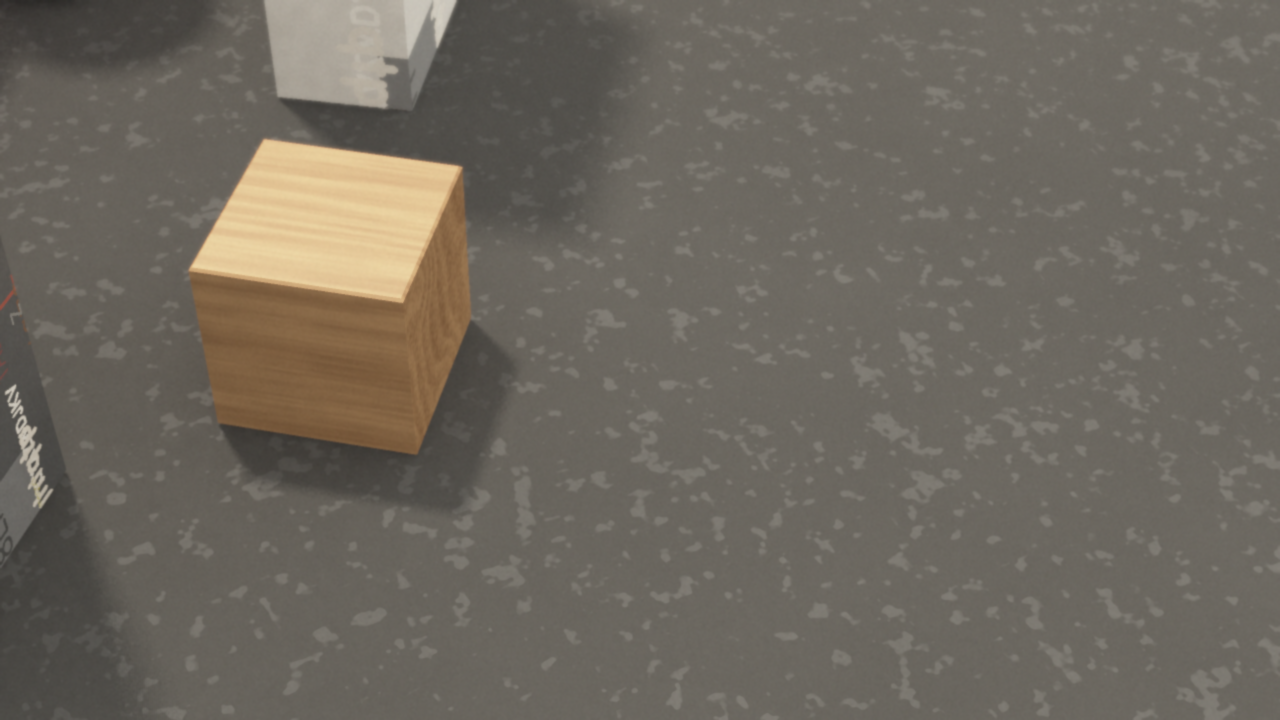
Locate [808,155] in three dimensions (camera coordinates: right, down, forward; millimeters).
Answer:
(44, -53, 487)

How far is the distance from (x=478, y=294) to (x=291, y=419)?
6.1 centimetres

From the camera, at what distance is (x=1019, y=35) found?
0.53 meters

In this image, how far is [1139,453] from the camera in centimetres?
41.2

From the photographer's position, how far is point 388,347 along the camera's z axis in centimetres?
38.6

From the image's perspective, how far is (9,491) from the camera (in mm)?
379

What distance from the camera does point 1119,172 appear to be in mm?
484

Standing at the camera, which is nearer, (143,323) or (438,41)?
(143,323)

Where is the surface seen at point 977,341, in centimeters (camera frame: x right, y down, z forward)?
(7.9, -0.4, 43.7)

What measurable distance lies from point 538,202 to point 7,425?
15.0 cm

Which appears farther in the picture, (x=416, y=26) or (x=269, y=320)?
(x=416, y=26)

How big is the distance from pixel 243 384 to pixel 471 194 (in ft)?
0.31

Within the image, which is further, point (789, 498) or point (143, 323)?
point (143, 323)

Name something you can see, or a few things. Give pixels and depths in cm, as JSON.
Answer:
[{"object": "cube", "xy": [335, 295], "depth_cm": 37.8}]

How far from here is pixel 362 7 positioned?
47.7 centimetres

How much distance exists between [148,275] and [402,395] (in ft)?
0.30

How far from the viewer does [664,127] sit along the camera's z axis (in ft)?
1.62

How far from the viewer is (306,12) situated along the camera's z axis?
48.0cm
